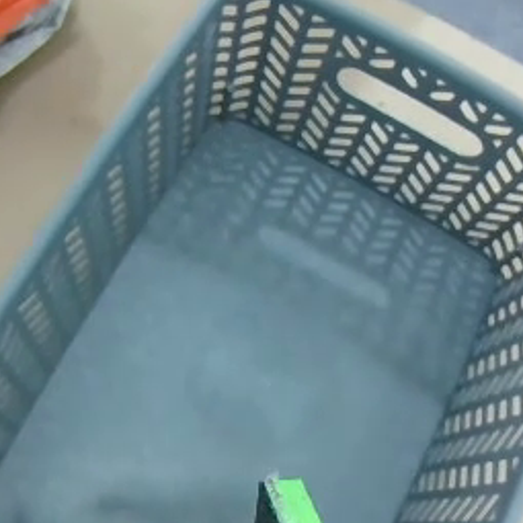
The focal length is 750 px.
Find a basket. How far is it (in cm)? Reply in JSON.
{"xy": [335, 296], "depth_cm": 42.0}
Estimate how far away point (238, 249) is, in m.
0.423
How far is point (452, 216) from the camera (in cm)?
42.2
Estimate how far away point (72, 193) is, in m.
0.296
